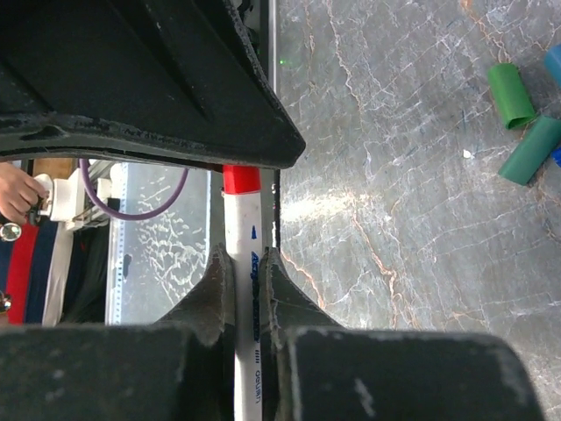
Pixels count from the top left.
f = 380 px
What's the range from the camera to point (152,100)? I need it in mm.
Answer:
About 96 millimetres.
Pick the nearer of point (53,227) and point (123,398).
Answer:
Point (123,398).
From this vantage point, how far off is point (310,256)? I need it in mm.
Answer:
About 293 millimetres.
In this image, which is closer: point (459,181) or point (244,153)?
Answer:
Point (244,153).
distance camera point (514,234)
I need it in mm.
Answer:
About 184 millimetres.
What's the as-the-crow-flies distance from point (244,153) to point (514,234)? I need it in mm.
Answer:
About 141 millimetres.
